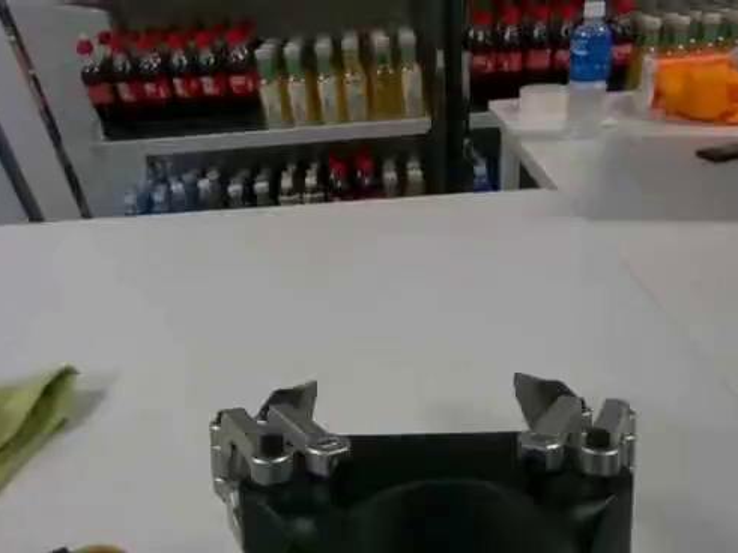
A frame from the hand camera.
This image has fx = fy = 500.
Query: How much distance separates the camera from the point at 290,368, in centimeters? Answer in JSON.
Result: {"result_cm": 37.3}
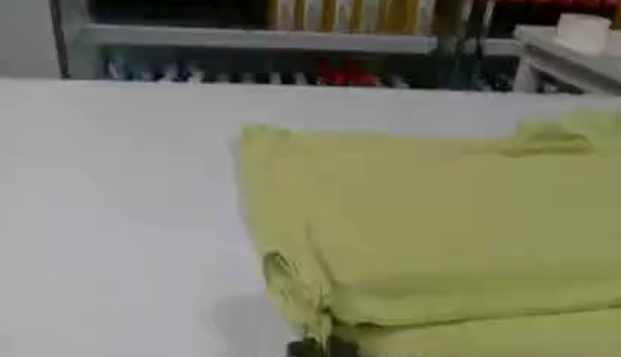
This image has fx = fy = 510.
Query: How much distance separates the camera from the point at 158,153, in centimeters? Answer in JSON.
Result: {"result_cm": 42.0}
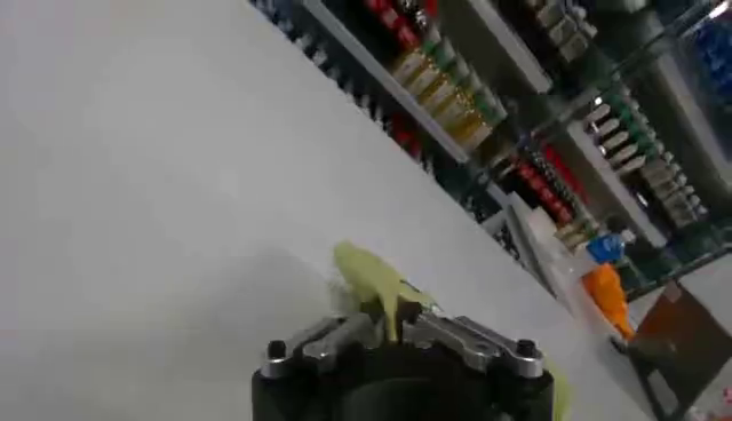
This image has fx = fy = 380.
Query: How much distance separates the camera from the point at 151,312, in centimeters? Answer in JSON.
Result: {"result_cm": 17.2}
